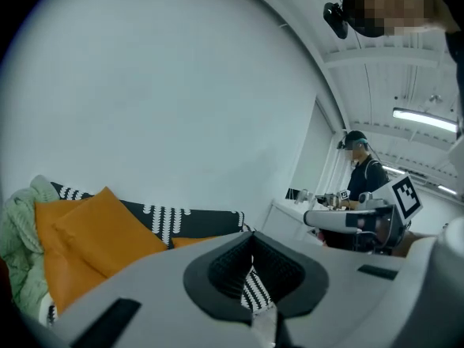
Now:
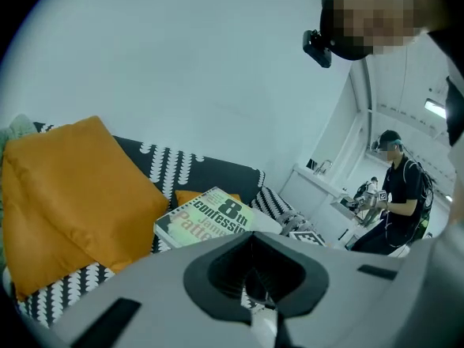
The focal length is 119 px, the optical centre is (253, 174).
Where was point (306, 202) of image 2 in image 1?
[286, 232]
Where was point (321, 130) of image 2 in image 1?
[293, 165]
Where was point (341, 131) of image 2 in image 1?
[318, 156]
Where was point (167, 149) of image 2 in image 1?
[162, 208]
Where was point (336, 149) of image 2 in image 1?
[317, 173]
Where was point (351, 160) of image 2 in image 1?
[336, 178]
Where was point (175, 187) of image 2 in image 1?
[171, 236]
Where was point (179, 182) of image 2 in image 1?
[174, 231]
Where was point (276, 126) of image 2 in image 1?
[247, 176]
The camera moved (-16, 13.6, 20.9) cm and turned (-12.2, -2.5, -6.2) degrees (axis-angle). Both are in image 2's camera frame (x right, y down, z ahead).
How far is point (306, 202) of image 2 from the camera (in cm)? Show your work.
In image 1: (286, 232)
Lens distortion: too large to triangulate
Depth by eye ~ 109.5 cm
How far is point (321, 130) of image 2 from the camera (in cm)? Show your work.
In image 1: (293, 165)
Lens distortion: too large to triangulate
Depth by eye ~ 119.7 cm
